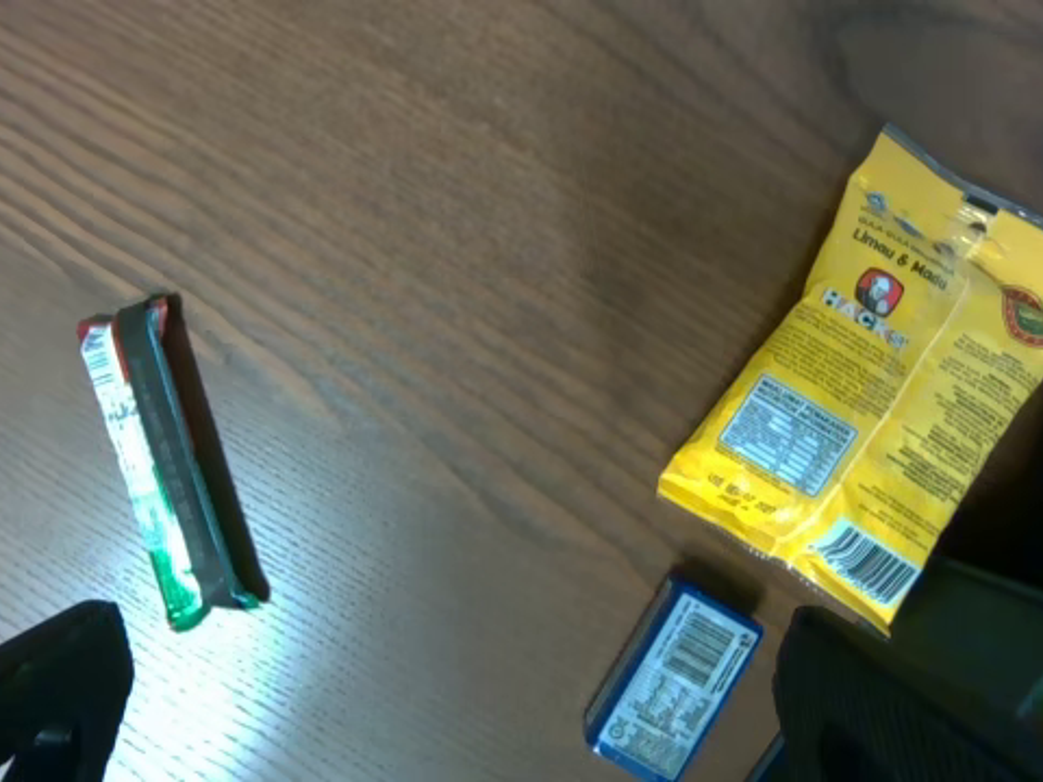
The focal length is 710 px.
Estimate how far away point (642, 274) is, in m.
0.30
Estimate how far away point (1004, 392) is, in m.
0.27
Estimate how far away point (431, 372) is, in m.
0.30
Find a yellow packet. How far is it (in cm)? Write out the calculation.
Position in the image: (828, 459)
Edge pixels: (785, 560), (1011, 205)
Apparent span = √((1011 - 785)² + (560 - 205)²) = 421 px
Actual span ≈ 16.5 cm
Distance from the camera = focal length × actual span / apparent span = 710 × 16.5 / 421 = 27.8 cm
